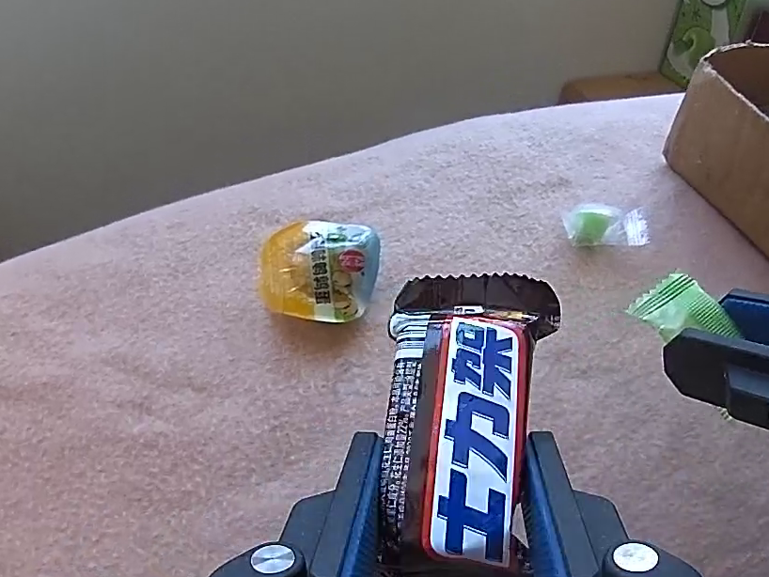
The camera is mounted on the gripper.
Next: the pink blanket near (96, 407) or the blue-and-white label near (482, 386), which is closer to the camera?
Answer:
the blue-and-white label
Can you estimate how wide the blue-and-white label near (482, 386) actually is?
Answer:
Approximately 0.7 inches.
